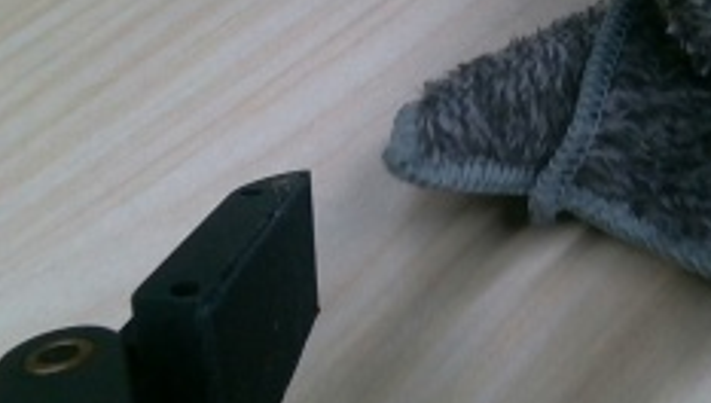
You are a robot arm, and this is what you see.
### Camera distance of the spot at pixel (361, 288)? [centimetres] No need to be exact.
13 cm

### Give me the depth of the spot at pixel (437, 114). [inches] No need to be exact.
4 in

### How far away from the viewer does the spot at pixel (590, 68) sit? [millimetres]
104 mm

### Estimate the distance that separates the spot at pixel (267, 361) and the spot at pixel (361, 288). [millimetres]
50 mm

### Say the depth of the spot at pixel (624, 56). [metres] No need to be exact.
0.10 m

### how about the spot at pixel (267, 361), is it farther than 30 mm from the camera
yes

